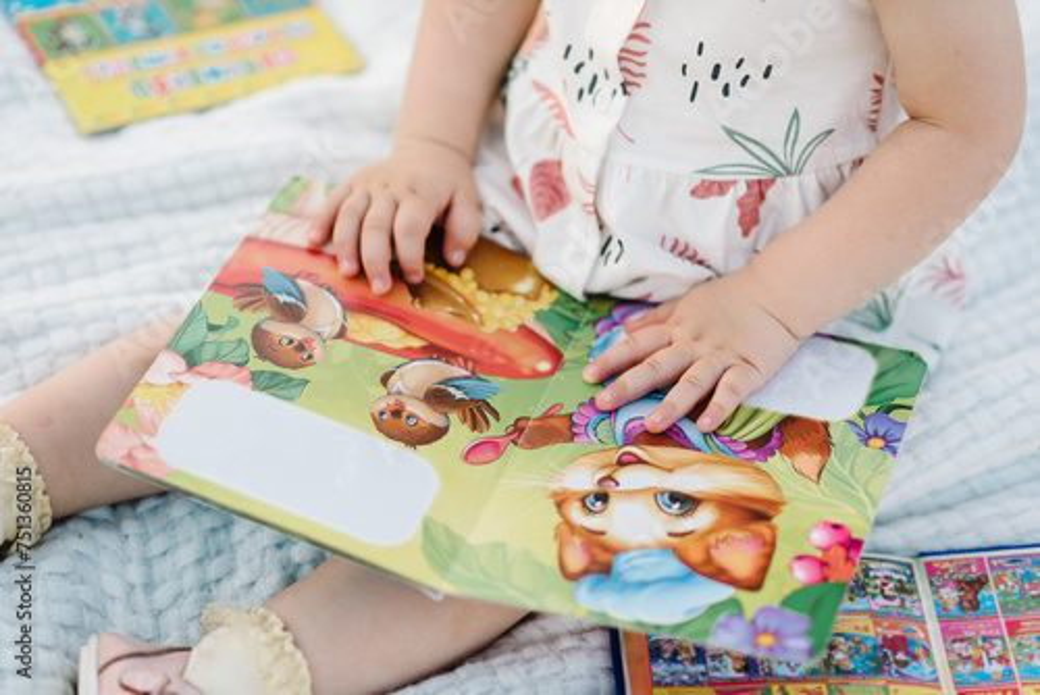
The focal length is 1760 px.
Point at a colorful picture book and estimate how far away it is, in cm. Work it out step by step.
Position in the image: (516, 442)
Endpoints: (154, 367), (866, 523)
Size in the image = sqrt((866 - 154)^2 + (523 - 367)^2) = 729 px
Actual size ≈ 38.0 cm
Distance from the camera = focal length * actual size / size in the image = 1760 * 38.0 / 729 = 91.7 cm
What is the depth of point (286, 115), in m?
1.251
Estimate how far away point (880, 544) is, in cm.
101.7
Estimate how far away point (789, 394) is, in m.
0.974
